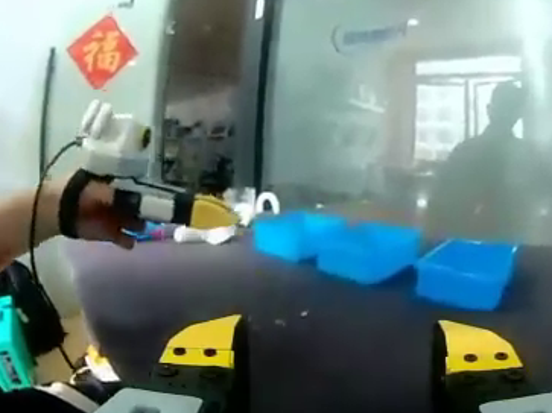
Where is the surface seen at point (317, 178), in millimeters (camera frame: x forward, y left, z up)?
(970, -124, 85)

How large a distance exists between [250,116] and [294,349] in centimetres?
91.7

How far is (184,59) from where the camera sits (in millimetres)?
1597

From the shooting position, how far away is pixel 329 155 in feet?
3.03

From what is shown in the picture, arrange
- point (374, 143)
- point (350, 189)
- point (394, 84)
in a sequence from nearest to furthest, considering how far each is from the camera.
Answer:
point (394, 84)
point (374, 143)
point (350, 189)

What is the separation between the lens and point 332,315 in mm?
367

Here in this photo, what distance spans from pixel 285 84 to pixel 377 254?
0.76 m

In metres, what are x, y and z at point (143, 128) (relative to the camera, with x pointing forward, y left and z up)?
(0.313, 0.143, 0.077)

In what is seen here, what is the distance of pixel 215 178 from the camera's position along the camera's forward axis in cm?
149.2

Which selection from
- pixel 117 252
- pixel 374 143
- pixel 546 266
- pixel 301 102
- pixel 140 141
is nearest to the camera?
pixel 140 141

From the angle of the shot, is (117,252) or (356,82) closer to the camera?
(117,252)

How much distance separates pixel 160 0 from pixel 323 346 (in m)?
2.04

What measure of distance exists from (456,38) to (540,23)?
0.699ft

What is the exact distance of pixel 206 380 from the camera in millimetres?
77

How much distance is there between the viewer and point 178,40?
1.64 meters

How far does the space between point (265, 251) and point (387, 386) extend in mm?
410

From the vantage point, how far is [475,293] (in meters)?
0.33

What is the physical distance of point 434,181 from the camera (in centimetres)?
69.9

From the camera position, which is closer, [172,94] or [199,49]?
[199,49]

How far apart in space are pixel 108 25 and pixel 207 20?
639 mm

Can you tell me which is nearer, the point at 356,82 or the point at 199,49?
the point at 356,82

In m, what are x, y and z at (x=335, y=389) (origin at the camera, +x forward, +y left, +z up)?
(0.236, -0.041, -0.155)

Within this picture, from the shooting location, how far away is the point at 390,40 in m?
0.72
